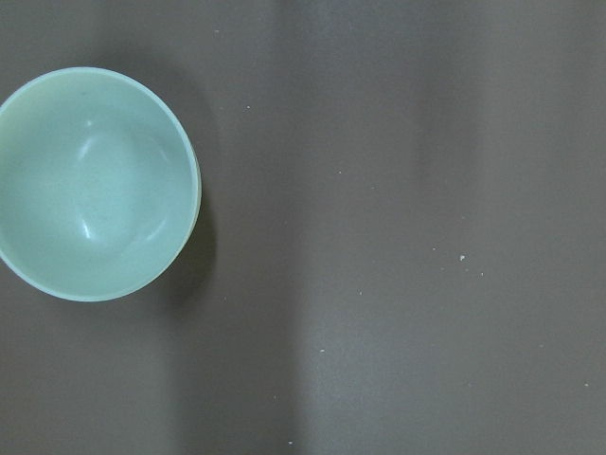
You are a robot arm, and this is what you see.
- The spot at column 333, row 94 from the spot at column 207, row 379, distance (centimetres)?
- About 21.7 cm.
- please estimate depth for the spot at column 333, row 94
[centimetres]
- Around 29.2 cm.
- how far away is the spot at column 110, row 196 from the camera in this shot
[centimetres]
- Around 30.8 cm.
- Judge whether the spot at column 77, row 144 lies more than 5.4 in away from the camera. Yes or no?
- yes
